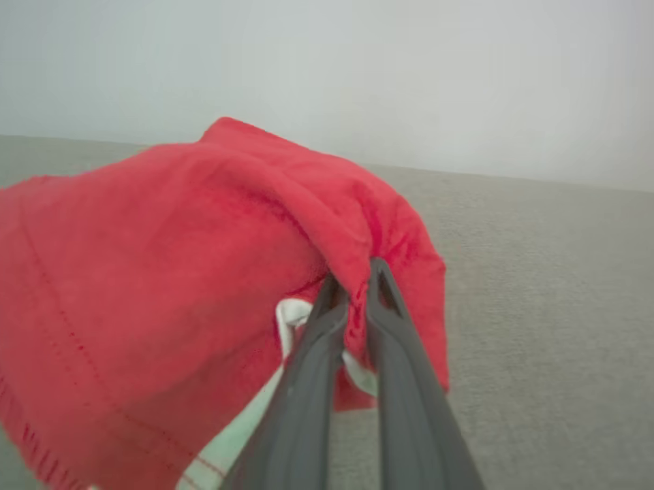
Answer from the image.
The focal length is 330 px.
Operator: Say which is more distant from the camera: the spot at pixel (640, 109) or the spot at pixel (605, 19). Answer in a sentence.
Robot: I think the spot at pixel (640, 109).
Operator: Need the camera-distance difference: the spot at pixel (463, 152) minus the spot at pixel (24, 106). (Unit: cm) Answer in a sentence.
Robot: The spot at pixel (463, 152) is farther by 10.6 cm.
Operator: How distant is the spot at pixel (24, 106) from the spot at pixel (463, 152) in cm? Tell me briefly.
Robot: roughly 57.0 cm
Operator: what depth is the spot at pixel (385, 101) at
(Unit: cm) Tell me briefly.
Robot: Depth: 44.3 cm.
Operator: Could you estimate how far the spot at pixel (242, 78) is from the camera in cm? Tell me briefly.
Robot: 40.7 cm.
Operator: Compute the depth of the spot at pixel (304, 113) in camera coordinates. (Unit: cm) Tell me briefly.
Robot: Close to 44.2 cm.
